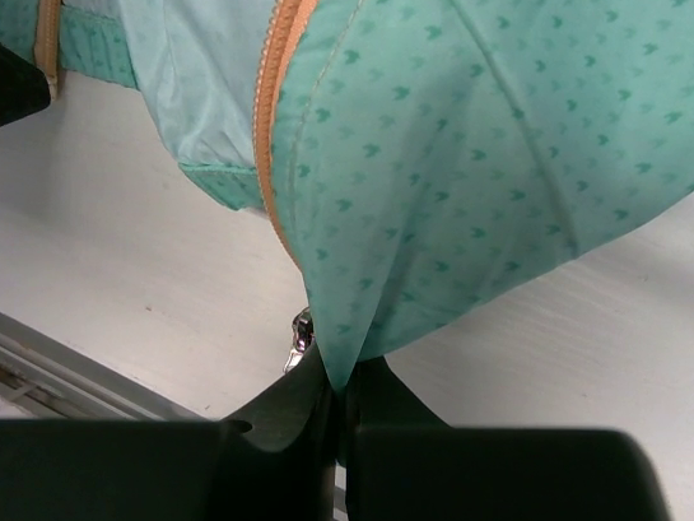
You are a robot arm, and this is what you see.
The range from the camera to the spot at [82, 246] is 0.203 m.
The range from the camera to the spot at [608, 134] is 0.091 m.
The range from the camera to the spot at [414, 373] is 0.169 m.
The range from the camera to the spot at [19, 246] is 0.214 m.
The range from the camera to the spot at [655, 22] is 0.087 m.
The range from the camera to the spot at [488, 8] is 0.084 m.
